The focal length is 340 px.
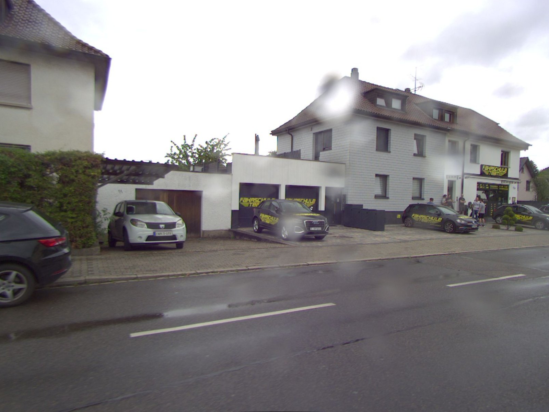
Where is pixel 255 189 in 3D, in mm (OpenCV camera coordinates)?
(-993, -845, 17734)

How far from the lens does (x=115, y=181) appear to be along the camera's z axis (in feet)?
46.8

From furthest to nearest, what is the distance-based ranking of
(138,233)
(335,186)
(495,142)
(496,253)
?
1. (495,142)
2. (335,186)
3. (496,253)
4. (138,233)

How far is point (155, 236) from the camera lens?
31.6 ft

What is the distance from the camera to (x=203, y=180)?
16085mm

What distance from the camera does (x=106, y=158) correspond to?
28.8 feet

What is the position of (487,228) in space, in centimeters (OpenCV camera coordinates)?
(1224, 127, 1916)

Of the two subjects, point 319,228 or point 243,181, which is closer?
point 319,228

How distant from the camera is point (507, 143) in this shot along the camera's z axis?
92.8ft

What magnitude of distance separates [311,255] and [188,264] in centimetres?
347

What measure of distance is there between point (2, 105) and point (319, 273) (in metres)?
16.0

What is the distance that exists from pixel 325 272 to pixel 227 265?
1250 cm

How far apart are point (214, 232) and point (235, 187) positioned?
92.2 inches

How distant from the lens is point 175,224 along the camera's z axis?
9.73 metres

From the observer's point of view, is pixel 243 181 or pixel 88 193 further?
pixel 243 181

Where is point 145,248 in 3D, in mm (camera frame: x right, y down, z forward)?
(-3476, 1095, 9195)

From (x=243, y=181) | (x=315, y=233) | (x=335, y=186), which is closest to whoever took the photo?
(x=315, y=233)

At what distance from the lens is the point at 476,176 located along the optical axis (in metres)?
26.5

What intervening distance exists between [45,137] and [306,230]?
1034cm

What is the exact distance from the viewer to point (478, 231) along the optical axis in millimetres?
17451

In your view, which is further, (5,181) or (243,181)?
(243,181)

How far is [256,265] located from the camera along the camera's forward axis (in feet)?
26.8

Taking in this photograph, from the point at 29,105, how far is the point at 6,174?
6555 mm
